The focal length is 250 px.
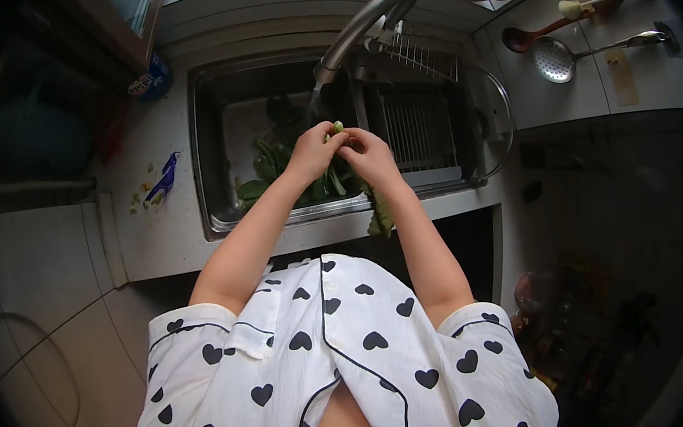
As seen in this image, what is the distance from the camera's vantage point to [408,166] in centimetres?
70.9

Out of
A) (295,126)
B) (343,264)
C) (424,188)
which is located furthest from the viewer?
(295,126)

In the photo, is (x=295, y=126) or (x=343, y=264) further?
(x=295, y=126)

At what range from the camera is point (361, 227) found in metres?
0.57

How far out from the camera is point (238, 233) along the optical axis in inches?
12.30

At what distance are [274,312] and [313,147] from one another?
0.24 metres

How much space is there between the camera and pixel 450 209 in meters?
0.61

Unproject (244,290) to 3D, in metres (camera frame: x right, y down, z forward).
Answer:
(-0.127, 0.100, 0.303)

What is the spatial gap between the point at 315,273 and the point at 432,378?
20.7 cm

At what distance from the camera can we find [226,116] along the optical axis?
65.2cm

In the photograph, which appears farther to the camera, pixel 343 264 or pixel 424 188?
pixel 424 188

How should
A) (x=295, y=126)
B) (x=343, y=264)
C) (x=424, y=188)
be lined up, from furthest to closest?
(x=295, y=126) > (x=424, y=188) > (x=343, y=264)

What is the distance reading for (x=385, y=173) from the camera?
14.62 inches

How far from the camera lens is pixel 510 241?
68.5 cm

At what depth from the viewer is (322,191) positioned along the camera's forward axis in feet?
2.24

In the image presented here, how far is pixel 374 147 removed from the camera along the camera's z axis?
0.39 meters

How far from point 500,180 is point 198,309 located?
800 millimetres

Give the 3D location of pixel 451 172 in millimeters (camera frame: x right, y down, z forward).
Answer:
(309, -116, 658)

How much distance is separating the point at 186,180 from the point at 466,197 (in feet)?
2.28

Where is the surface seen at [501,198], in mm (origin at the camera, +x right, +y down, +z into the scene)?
(493, -47, 664)

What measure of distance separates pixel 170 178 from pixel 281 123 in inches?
14.41

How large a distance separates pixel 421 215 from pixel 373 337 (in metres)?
0.20
